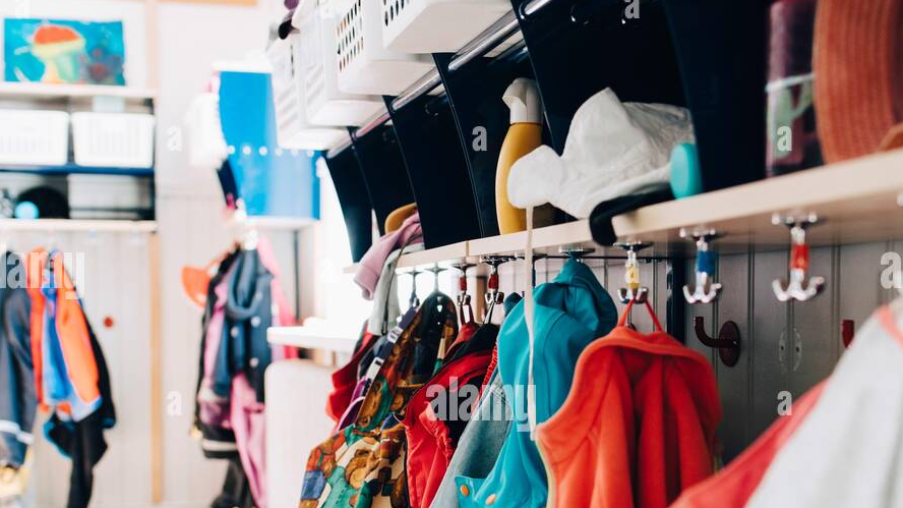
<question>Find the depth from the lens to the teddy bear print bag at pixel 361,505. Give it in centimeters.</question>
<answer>179.2</answer>
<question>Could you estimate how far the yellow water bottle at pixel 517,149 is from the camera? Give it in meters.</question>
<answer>1.647</answer>
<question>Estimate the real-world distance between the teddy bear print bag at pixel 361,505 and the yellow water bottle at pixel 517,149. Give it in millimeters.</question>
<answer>384</answer>
